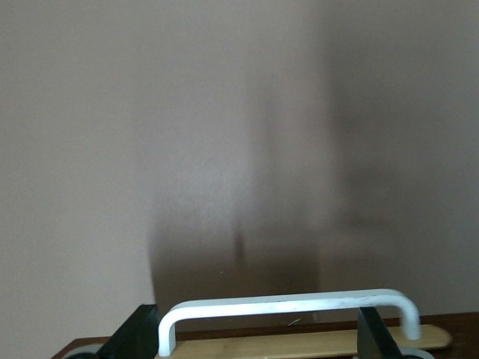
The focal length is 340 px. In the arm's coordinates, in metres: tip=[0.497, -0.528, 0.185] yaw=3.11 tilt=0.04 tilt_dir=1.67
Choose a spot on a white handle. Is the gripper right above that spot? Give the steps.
White handle: at (249, 306)
Spot straight below the gripper: (269, 223)
Offset right in the image ≈ -0.010 m
Offset up in the image ≈ -0.022 m
Image right, in the arm's axes = (cos(yaw), sin(yaw)) = (cos(3.11), sin(3.11)) = (-1.000, 0.032)
Image up, in the arm's axes = (-sin(yaw), cos(yaw)) = (-0.032, -1.000)
Move = offset right × image right + offset up × image up = -0.010 × (-1.000, 0.032) + (-0.022) × (-0.032, -1.000) = (0.011, 0.022) m
New position = tip + move = (0.497, -0.528) + (0.011, 0.022) = (0.508, -0.506) m
Length of the move = √(0.011² + 0.022²) = 0.025 m
Lined up (within 0.02 m)? 0.025 ≥ 0.02, so no
